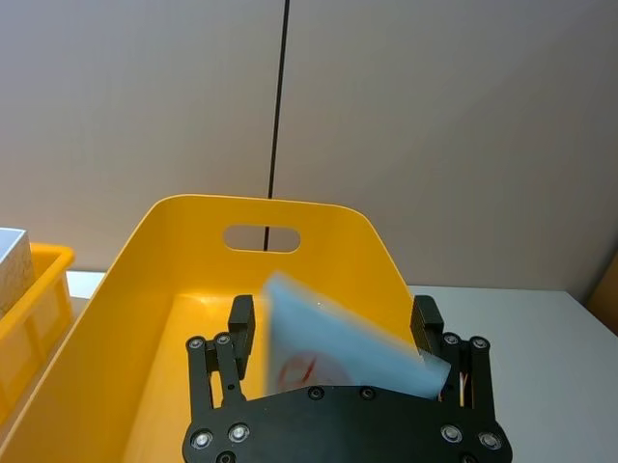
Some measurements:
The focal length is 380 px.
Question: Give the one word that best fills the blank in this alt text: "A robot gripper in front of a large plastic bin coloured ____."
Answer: Yellow

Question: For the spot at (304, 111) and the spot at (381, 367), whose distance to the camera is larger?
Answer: spot at (304, 111)

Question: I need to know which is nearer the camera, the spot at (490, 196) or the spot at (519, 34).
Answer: spot at (519, 34)

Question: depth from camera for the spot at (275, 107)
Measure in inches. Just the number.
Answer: 14.5

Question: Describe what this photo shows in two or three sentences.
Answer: A black two-fingered gripper is in front of a yellow plastic bin with a handle slot, with a blurry pale-blue object that has a reddish mark between its fingers. Part of another yellow container with a box-like item in it is at the left edge. Behind them are a white surface and a plain, light-coloured wall or panel with a dark line running down it.

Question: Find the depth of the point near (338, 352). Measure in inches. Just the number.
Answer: 5.5

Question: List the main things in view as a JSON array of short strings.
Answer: ["black gripper", "blurry pale-blue object", "yellow bin with handle slot", "second yellow container", "box-like item", "white surface", "light-coloured wall or panel"]

